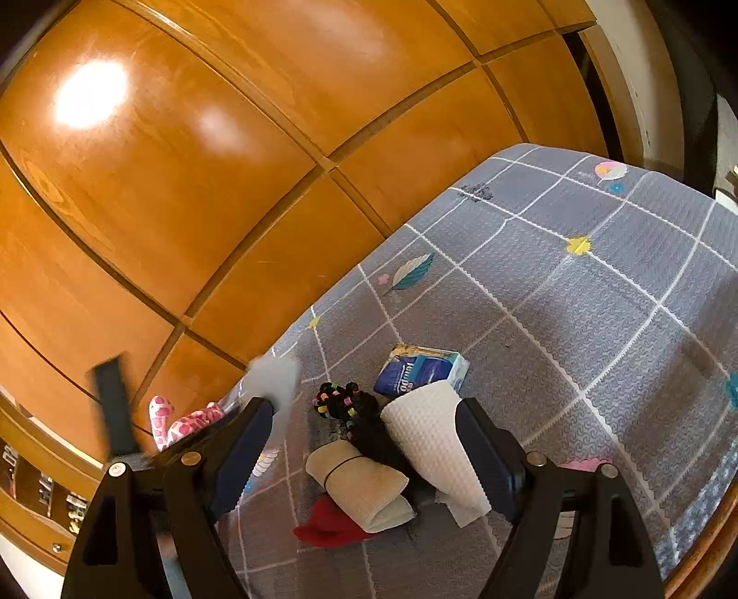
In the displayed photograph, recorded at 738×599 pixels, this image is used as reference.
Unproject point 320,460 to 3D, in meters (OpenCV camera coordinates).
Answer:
(-0.036, 0.118, 0.217)

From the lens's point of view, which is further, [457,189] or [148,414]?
[148,414]

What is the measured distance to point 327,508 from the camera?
18.6 centimetres

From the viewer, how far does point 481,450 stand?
8.1cm

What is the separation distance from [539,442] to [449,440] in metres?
0.068

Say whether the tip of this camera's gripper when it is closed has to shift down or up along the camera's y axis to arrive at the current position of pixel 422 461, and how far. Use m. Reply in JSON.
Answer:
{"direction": "down", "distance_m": 0.054}

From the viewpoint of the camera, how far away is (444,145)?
420mm

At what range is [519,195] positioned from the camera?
0.311 m

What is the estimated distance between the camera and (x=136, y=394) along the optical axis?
499 mm

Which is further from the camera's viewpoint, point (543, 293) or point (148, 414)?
point (148, 414)

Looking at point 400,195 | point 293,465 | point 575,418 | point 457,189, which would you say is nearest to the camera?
point 575,418

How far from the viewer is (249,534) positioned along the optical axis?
10.32 inches

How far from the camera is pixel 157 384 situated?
1.652ft

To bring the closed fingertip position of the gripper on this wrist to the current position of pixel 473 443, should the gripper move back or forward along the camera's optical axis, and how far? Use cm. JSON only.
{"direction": "back", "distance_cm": 4.2}

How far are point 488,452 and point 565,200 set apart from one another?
1.068ft

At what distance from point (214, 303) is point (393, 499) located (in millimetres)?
443

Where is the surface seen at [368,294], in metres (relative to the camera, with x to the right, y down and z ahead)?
(0.007, -0.039, 0.401)

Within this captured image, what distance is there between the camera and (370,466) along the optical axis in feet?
0.614

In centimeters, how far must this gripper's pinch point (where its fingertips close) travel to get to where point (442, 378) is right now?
10.8

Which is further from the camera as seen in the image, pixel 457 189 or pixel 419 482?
pixel 457 189

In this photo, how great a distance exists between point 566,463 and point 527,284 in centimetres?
16.7

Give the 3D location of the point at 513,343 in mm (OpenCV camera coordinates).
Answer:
(129, 19, 218)

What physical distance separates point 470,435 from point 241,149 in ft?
1.493

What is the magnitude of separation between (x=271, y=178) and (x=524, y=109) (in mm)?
533

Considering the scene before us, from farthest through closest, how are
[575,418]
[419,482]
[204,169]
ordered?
[204,169], [419,482], [575,418]

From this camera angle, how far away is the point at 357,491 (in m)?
0.168

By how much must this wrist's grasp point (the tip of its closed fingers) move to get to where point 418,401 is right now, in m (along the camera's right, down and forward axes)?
(0.038, 0.021, 0.066)
